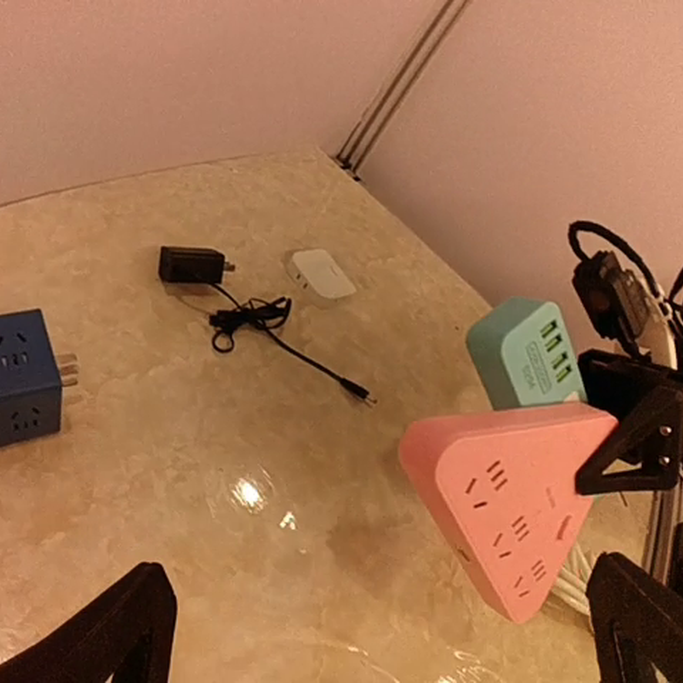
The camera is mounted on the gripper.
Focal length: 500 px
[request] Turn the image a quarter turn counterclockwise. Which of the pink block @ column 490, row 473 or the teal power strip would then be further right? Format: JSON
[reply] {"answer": "the pink block"}
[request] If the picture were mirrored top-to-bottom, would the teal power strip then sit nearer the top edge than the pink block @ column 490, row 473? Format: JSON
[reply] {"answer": "no"}
